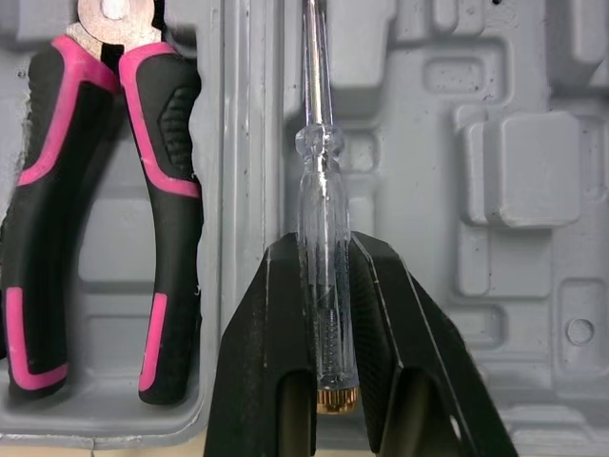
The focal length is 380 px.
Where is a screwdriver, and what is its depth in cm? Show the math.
Position in the image: (317, 180)
Edges: (299, 208), (347, 205)
Apparent size = √((347 − 299)² + (208 − 205)²) = 48 px
Physical size ≈ 1.3 cm
Distance from the camera = focal length × physical size ÷ apparent size = 380 × 1.3 ÷ 48 = 10.3 cm
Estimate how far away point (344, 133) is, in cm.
11.1
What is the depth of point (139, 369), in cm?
11.3
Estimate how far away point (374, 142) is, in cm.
11.3
